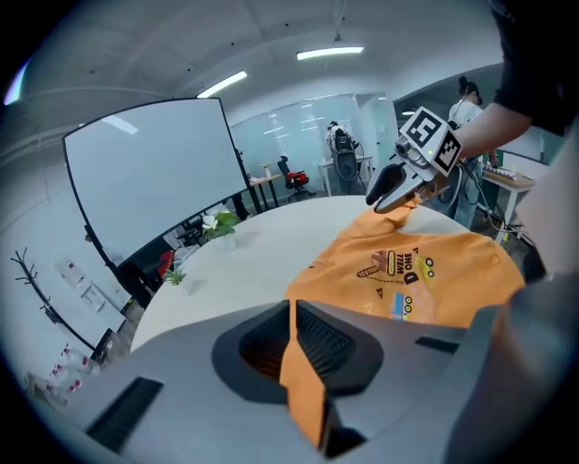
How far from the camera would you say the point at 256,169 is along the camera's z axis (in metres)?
3.41

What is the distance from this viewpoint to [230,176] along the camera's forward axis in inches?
40.60

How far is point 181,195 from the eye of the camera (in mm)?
751

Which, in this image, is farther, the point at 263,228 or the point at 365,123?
the point at 365,123

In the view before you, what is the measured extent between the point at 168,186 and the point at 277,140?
3175 millimetres

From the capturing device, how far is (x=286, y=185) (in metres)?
3.16

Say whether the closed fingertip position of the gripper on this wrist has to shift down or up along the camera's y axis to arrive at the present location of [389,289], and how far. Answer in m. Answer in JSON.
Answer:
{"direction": "down", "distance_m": 0.028}

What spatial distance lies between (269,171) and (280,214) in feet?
9.08

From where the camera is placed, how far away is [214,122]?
81.8cm

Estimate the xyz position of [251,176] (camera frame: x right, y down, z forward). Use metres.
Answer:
(-1.039, -1.613, 3.479)

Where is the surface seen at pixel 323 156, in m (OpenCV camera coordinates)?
(0.874, -2.012, 3.133)

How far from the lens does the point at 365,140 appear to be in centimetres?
282.2

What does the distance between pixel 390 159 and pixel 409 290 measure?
0.24 metres

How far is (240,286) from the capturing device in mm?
297

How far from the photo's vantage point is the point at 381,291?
0.17 m

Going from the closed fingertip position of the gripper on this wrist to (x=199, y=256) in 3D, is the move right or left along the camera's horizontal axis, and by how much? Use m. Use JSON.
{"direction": "left", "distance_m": 0.365}

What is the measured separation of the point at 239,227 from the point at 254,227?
9.7 cm

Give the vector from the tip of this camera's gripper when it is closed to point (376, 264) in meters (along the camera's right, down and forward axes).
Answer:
(0.145, -0.003, 0.101)

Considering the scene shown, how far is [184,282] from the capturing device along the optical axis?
0.29 metres

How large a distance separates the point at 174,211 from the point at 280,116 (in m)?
3.44

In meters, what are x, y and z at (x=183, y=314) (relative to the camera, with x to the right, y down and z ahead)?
(-0.253, 0.191, 0.249)

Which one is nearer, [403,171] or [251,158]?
[403,171]

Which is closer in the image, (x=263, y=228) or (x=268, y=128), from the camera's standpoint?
(x=263, y=228)

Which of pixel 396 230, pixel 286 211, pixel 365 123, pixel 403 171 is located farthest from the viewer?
pixel 365 123

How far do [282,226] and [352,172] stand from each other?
2.07 meters

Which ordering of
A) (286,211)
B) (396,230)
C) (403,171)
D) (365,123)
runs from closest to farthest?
(403,171) < (396,230) < (286,211) < (365,123)

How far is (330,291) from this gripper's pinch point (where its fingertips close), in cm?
11.2
